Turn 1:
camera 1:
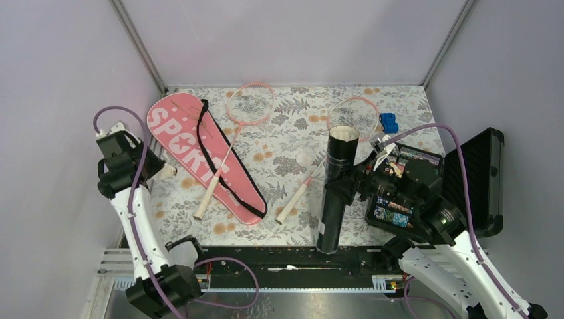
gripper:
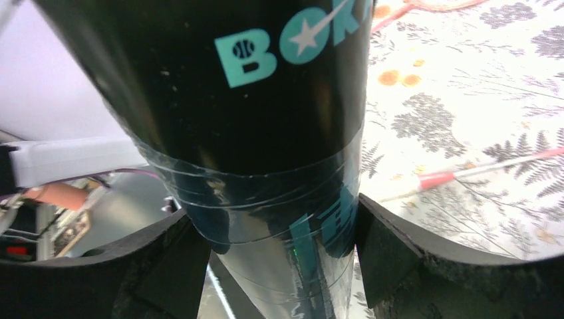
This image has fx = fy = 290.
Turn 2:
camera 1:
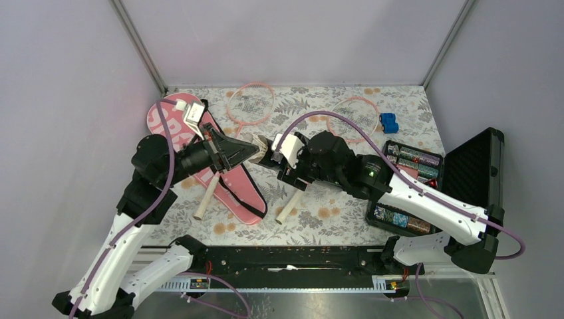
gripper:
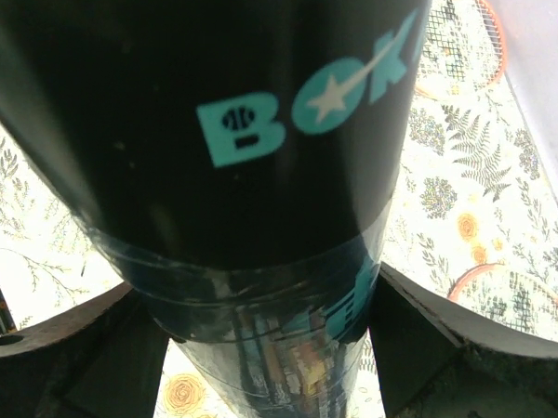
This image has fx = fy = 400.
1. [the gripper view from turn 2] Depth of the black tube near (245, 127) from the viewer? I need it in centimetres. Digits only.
5.1
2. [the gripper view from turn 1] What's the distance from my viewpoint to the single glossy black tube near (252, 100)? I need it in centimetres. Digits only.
5.3
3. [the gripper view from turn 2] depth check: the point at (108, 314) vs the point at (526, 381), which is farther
point at (108, 314)
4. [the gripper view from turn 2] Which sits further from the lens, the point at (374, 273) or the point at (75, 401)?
point at (374, 273)
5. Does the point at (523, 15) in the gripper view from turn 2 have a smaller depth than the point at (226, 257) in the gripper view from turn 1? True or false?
False.
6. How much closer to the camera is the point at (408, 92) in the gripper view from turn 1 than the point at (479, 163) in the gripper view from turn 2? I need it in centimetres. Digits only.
8.9
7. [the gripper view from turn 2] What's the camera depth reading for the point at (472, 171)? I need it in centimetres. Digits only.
56.3
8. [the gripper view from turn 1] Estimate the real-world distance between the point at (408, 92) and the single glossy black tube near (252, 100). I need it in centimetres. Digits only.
49.1
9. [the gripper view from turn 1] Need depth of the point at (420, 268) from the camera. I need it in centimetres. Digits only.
7.2
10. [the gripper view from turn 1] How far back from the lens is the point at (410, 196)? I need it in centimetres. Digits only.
40.8
